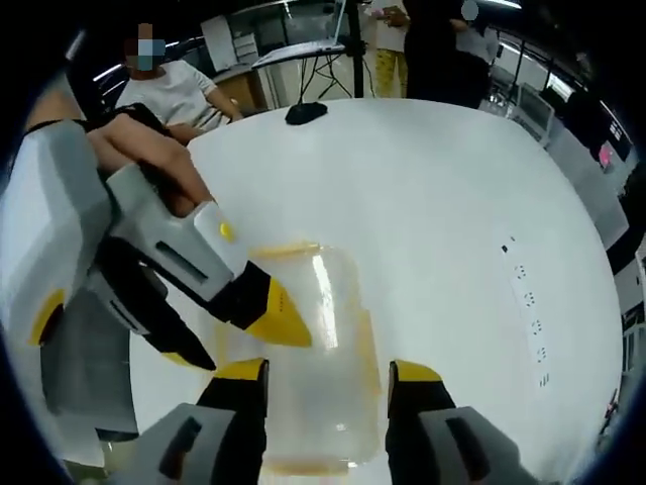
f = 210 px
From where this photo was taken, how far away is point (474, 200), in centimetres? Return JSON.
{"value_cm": 26.9}
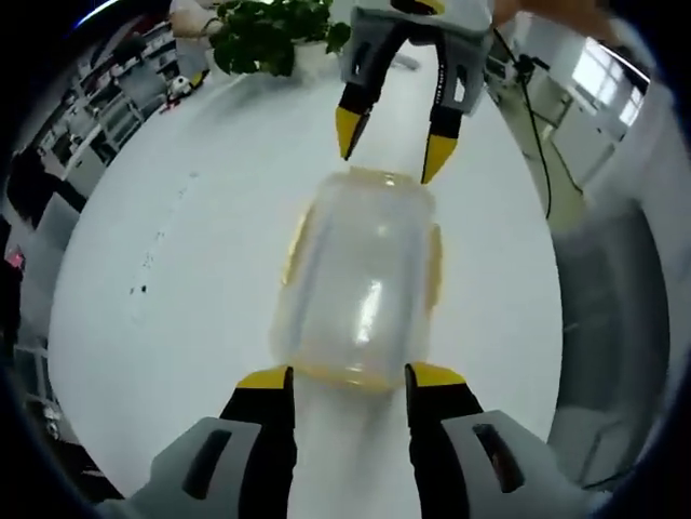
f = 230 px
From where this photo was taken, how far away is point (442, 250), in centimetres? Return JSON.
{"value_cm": 25.0}
